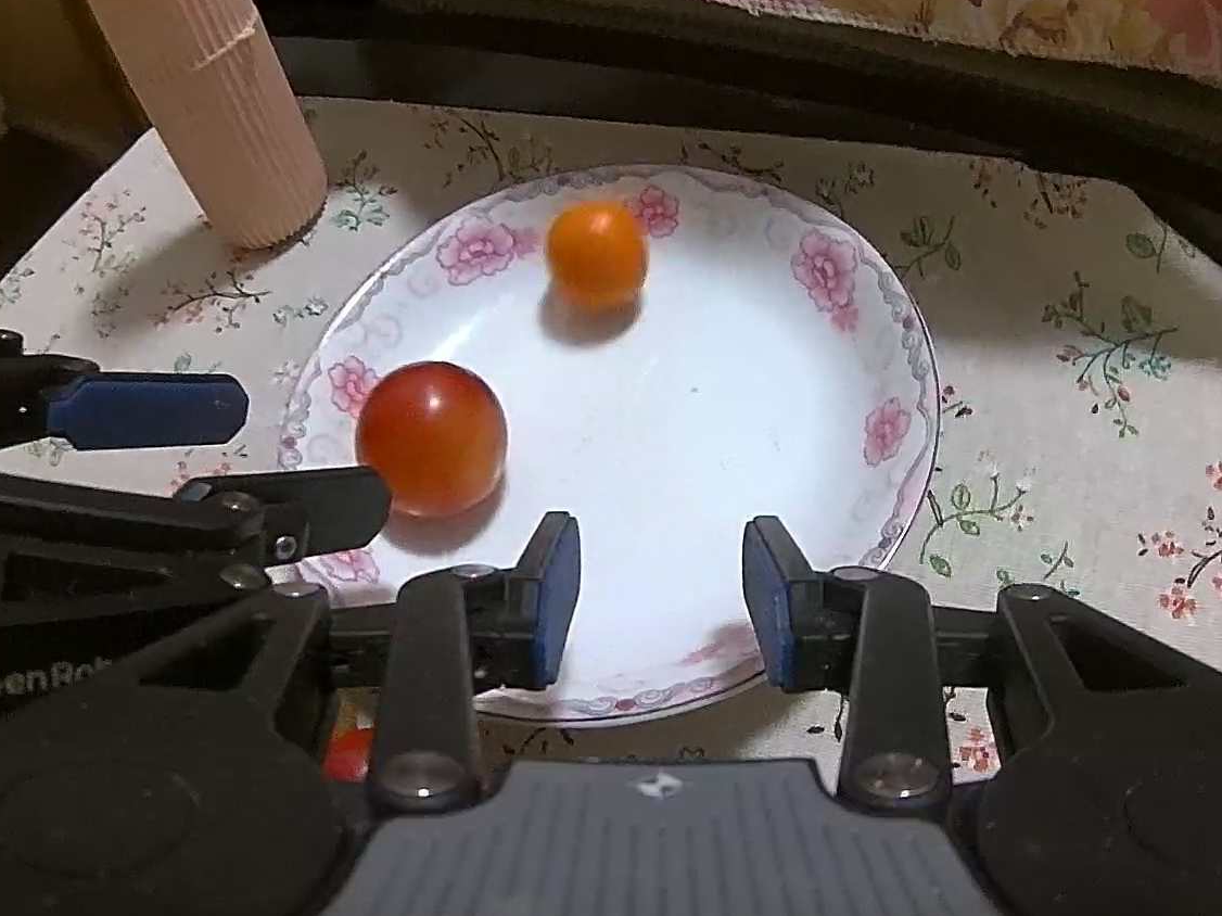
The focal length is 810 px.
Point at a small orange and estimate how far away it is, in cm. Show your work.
Pixel: (596, 256)
Edges: (592, 200), (601, 315)
Span in the image = √((601 - 592)² + (315 - 200)²) = 115 px
Physical span ≈ 3.6 cm
Depth = focal length × physical span / span in the image = 810 × 3.6 / 115 = 25.4 cm
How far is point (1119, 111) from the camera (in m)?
0.221
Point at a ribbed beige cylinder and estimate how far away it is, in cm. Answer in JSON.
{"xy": [183, 28], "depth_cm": 23.5}
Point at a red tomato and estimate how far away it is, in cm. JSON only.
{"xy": [432, 423], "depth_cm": 20.0}
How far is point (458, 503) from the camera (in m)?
0.204
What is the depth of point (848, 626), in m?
0.098
